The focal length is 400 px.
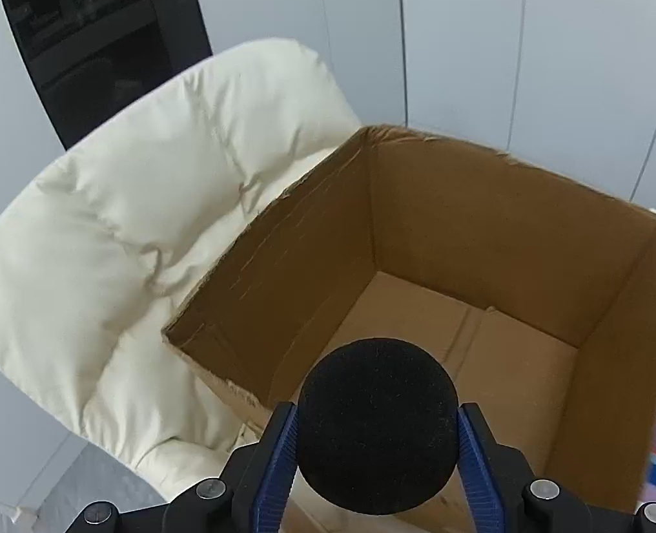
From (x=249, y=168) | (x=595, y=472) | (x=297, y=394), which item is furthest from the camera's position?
(x=249, y=168)

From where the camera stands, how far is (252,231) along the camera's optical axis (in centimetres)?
29.6

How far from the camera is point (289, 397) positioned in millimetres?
424

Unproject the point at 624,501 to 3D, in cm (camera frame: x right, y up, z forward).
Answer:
(15.6, -12.2, 14.0)

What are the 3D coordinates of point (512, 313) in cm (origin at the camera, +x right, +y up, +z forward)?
(21.7, -5.2, 43.3)

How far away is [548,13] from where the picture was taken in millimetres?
844

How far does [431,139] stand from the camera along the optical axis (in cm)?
34.4

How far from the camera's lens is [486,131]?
1278 millimetres

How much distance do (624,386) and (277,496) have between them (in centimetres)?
26.9

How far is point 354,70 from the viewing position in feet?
3.767

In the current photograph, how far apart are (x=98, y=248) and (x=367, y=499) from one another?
34.0 cm

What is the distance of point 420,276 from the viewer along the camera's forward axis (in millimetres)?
484

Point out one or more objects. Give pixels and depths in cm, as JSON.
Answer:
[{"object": "cream padded chair", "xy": [132, 265], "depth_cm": 36.6}, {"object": "black foam ball", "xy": [378, 424], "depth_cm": 10.5}]

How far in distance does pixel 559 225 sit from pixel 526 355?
168 millimetres

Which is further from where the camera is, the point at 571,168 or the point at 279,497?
the point at 571,168

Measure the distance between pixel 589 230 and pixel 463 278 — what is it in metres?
0.169

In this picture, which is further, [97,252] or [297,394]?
[297,394]

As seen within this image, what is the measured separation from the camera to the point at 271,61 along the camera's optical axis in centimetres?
44.3
